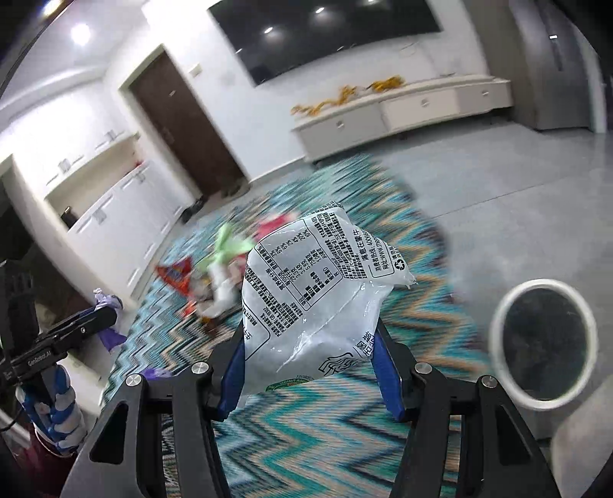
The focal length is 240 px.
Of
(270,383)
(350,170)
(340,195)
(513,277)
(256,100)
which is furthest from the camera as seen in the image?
(256,100)

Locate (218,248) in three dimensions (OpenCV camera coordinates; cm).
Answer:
(-14.0, -1.9, 33.6)

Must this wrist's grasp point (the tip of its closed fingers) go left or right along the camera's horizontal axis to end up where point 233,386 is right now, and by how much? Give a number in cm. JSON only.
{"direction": "left", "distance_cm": 2.9}

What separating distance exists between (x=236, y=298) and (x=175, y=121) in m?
2.812

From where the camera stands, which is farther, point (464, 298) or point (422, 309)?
point (464, 298)

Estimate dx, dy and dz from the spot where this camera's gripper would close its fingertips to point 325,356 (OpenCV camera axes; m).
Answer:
(0.005, 0.003, -0.036)

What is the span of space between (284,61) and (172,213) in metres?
2.068

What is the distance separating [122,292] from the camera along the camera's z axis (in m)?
1.611

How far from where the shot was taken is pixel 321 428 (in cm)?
14.6

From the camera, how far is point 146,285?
1.840 m

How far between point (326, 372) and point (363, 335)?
0.075 feet

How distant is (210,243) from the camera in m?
0.458

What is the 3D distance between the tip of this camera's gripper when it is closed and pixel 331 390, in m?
0.076

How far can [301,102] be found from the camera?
1.539 meters

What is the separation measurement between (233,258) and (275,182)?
1610mm

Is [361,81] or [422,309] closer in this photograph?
[422,309]

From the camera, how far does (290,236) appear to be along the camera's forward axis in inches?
4.02

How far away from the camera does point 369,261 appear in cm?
10.2

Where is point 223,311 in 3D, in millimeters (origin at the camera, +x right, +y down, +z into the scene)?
(-115, 66, 288)

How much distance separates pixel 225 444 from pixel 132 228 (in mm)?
2442

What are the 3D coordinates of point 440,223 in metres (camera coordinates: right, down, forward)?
(0.506, -0.148, 0.827)

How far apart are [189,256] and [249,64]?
1.627 metres

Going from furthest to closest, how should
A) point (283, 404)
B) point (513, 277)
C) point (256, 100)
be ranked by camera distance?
point (256, 100) > point (513, 277) > point (283, 404)

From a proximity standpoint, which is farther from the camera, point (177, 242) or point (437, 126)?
point (437, 126)

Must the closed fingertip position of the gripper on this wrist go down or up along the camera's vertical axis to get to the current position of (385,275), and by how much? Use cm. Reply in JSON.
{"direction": "up", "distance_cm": 3.0}

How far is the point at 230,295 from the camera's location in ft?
0.949

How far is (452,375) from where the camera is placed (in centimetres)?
13.1
